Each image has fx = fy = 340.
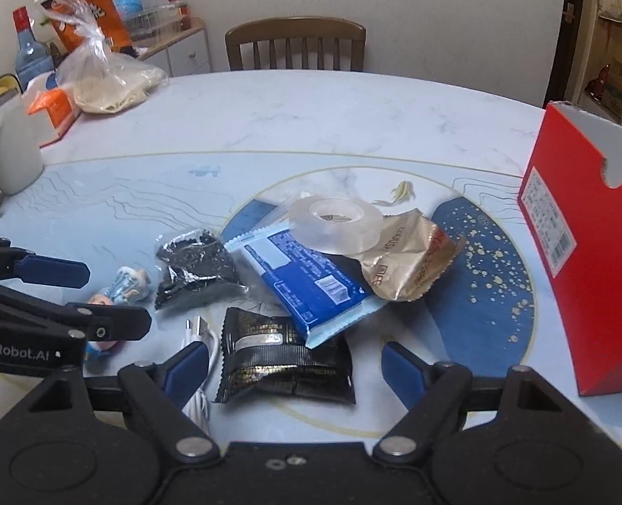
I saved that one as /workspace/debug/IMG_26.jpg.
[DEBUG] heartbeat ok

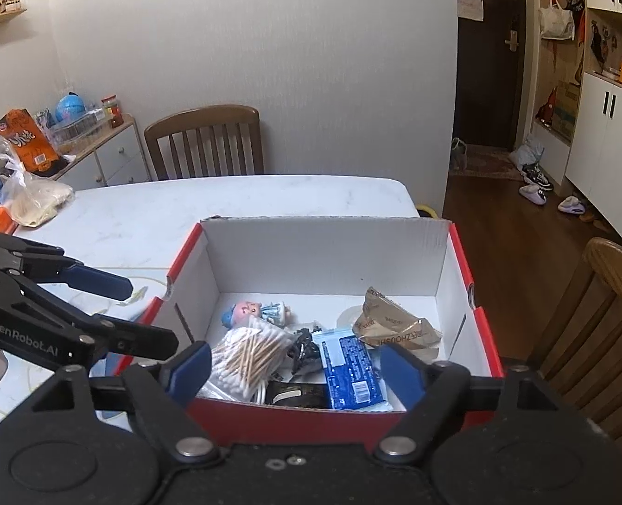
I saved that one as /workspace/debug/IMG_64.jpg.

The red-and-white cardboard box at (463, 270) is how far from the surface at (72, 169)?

about 1.11 meters

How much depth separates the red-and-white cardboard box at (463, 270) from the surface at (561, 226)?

about 1.44 meters

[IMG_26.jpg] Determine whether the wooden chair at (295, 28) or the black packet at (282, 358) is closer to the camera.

the black packet

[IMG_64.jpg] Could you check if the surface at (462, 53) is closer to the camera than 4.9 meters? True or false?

true

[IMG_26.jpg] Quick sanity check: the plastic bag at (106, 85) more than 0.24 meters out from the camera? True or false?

true

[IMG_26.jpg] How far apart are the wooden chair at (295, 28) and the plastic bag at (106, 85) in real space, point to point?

about 0.69 meters

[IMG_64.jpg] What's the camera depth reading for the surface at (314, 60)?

about 1.06 meters

